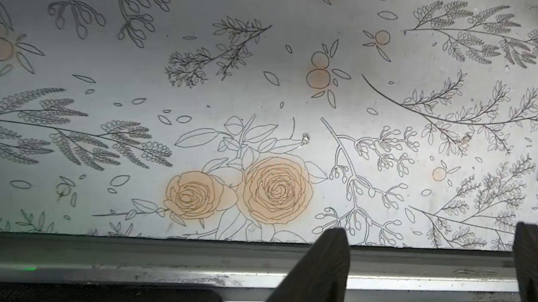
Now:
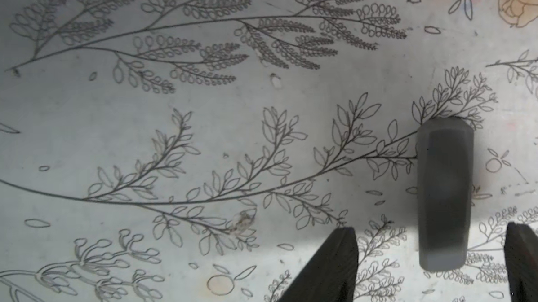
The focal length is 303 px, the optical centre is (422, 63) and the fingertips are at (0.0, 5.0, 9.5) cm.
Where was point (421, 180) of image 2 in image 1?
out of view
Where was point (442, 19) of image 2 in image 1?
out of view
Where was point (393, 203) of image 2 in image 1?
[534, 147]
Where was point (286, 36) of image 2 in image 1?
[518, 49]
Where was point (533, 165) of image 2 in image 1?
out of view
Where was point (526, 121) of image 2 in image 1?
out of view
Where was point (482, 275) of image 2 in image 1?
out of view
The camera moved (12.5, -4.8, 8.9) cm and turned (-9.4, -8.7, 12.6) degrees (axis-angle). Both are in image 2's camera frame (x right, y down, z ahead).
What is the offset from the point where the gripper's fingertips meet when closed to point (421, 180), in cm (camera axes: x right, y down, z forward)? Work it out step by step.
Match in image 1: out of view, so can't triangulate
Depth by eye ≈ 10.4 cm
Right of the camera ≈ 0.0 cm
Down from the camera ≈ 3.8 cm
From the fingertips = (right, down, depth) - fingertips = (0.0, 3.8, 10.4) - (0.0, 5.0, 9.5) = (0.0, -1.2, 0.9) cm
Is that point where the fingertips would close? maybe
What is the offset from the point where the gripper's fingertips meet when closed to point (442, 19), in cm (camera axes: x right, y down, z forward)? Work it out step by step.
Match in image 1: out of view, so can't triangulate
Depth by eye ≈ 9.5 cm
Right of the camera = (x - centre x) × depth / focal length = (442 - 422) × 9.5 / 303 = 0.6 cm
Down from the camera = (y - centre y) × depth / focal length = (19 - 63) × 9.5 / 303 = -1.4 cm
From the fingertips = (right, down, depth) - fingertips = (0.6, -1.4, 9.5) - (0.0, 5.0, 9.5) = (0.6, -6.4, 0.0) cm
Is that point where the fingertips would close? no
